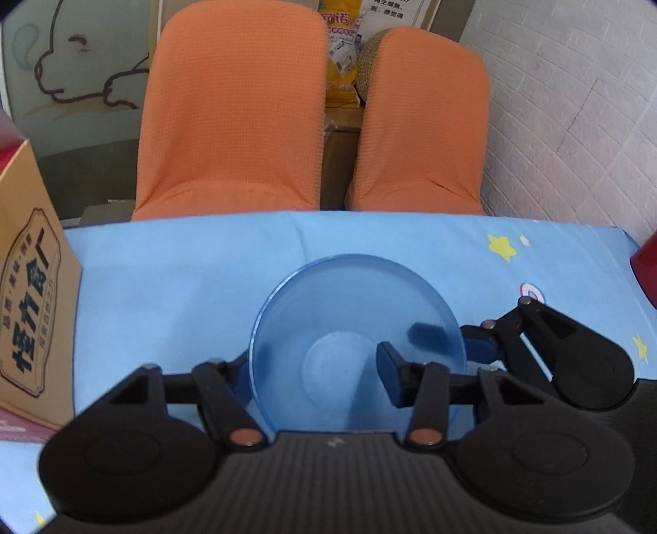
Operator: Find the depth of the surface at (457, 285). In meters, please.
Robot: About 0.236 m.
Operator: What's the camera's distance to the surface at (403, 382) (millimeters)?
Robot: About 103 mm.
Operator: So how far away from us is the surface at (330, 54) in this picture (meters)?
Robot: About 0.753 m.
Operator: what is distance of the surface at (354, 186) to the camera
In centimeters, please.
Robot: About 69.3 cm.
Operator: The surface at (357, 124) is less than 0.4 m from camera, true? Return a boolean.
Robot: False
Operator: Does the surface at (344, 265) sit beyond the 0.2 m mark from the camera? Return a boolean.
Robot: False
